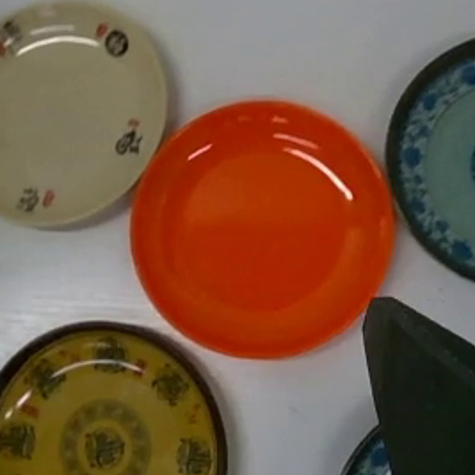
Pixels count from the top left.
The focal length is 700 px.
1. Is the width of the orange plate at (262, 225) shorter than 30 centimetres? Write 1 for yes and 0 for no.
1
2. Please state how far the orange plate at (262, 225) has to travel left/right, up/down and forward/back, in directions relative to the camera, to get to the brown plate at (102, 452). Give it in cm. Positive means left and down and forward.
[9.4, 13.3, -0.8]
